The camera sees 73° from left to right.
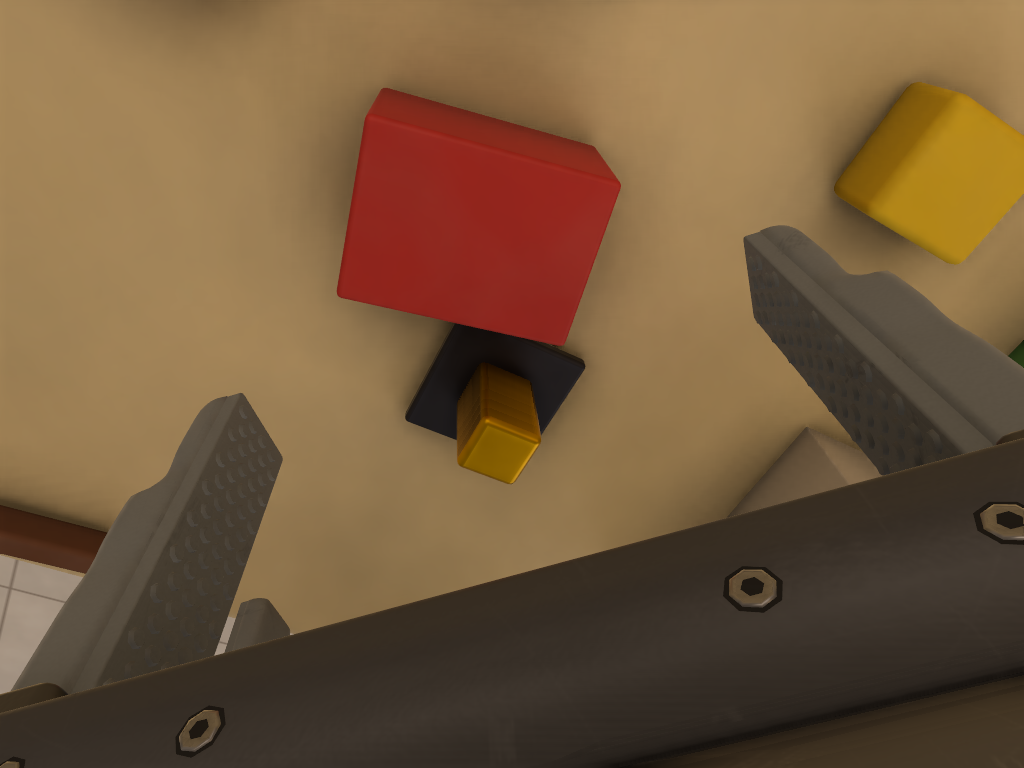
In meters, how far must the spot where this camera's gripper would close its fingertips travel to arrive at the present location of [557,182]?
0.08

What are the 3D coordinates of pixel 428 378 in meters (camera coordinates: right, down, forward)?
(-0.036, -0.002, 0.297)

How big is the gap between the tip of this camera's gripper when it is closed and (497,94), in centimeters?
13.4

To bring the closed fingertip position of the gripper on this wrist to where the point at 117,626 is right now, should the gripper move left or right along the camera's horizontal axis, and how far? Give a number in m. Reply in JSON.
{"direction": "left", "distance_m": 0.053}

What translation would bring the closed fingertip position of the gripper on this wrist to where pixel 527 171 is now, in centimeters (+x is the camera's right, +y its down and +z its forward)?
(0.8, -5.8, 5.9)

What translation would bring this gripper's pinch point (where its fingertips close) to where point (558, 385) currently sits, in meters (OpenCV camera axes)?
(0.024, 0.007, 0.151)

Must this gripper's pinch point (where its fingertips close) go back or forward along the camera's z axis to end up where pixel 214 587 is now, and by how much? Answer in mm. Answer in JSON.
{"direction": "back", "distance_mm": 30}

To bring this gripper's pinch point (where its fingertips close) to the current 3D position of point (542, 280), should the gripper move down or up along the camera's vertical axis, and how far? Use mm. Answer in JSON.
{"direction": "up", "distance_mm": 28}

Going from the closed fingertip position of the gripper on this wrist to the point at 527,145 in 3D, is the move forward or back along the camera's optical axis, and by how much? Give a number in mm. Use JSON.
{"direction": "forward", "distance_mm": 71}

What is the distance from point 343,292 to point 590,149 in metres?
0.10

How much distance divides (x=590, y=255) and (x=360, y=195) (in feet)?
0.25

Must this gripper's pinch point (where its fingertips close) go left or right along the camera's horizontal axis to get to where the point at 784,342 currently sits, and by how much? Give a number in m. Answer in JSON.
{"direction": "right", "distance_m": 0.056}

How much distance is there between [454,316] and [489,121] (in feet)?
0.23

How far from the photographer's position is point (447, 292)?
0.756ft

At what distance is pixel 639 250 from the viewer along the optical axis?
28.0 cm

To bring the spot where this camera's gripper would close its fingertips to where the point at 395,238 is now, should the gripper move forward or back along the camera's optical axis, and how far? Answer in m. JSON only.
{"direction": "forward", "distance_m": 0.067}

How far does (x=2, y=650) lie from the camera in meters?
1.44

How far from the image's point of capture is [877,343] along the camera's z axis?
0.10 m

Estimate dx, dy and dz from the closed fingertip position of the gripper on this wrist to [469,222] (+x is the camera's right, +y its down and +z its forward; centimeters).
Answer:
(-1.0, -4.4, 6.6)

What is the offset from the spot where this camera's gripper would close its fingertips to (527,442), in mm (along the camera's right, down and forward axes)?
(9, 29, 112)
